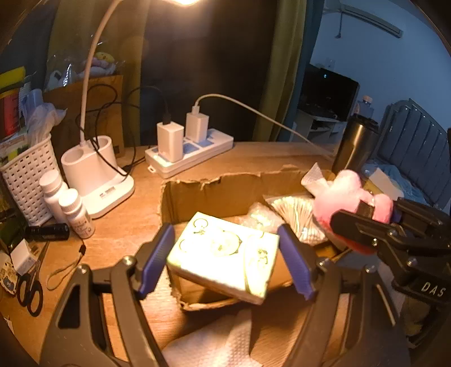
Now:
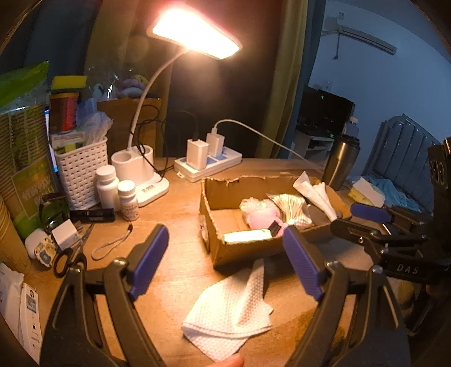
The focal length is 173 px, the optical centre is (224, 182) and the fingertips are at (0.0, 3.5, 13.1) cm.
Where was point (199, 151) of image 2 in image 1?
[170, 137]
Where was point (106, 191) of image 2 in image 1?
[53, 204]
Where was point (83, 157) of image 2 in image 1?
[25, 165]
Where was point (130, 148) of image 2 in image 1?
[83, 143]
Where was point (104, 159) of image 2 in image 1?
[50, 162]
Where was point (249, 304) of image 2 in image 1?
[229, 364]
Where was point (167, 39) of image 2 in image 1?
out of view
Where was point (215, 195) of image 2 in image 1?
[184, 202]
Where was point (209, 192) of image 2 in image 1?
[176, 200]
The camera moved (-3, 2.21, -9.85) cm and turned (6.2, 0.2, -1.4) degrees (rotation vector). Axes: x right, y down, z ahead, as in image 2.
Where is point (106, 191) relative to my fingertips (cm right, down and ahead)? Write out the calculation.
In image 1: (53, 204)
Lens distortion: too large to triangulate
Depth by eye ≈ 22.5 cm
Right of the camera ≈ -18.4 cm
Down from the camera ≈ 1.4 cm
From the fingertips = (right, down, depth) - fingertips = (-18.4, 1.4, 22.5) - (0.0, 3.5, 13.1) = (-18.4, -2.1, 9.4) cm
Between the fingers? no
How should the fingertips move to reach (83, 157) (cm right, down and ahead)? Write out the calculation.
In image 1: (25, 165)
Lens distortion: too large to triangulate
Depth by eye ≈ 20.1 cm
Right of the camera ≈ -21.9 cm
Down from the camera ≈ -3.8 cm
From the fingertips = (right, down, depth) - fingertips = (-21.9, -3.8, 20.1) - (0.0, 3.5, 13.1) = (-21.9, -7.3, 7.0) cm
Between the fingers? no
